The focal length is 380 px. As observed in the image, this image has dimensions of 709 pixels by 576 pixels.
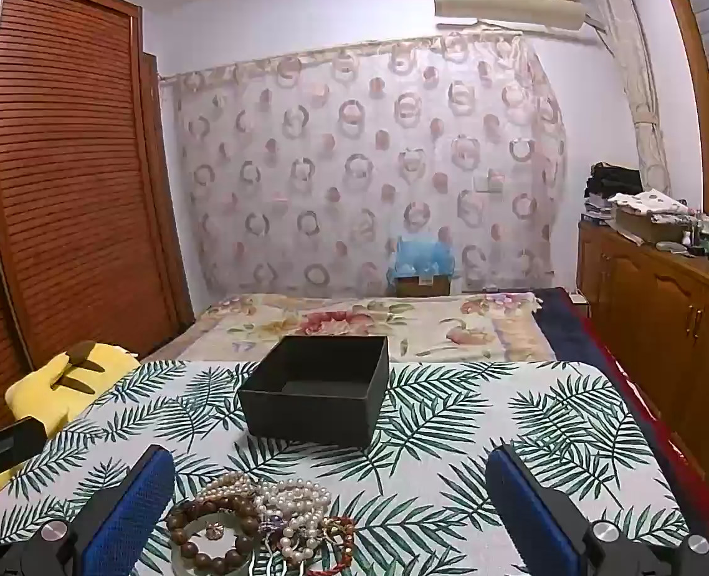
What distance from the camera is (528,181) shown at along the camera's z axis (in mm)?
1983

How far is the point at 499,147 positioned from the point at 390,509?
6.957ft

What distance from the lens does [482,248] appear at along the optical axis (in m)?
2.147

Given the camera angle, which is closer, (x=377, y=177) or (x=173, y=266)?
(x=173, y=266)

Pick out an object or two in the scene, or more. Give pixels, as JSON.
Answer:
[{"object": "red cord bracelet", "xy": [339, 547]}, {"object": "cluttered wooden sideboard", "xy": [706, 310]}]

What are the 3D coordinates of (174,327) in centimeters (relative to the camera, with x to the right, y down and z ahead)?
(-73.2, 14.6, 144.3)

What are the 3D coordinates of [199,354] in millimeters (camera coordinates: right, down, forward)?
(-491, 202, 1137)

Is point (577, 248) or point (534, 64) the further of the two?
point (577, 248)

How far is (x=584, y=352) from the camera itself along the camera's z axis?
99.1 centimetres

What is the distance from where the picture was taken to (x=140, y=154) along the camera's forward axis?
4.078 feet

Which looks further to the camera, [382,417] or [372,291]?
[372,291]

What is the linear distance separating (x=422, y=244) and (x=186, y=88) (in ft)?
5.868

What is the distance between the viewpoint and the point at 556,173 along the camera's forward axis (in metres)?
1.947

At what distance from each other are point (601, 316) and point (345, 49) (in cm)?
204.5

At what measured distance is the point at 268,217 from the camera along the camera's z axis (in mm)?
2265

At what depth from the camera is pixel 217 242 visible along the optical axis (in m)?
2.344

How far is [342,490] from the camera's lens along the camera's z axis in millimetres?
285

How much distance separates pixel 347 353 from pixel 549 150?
80.80 inches
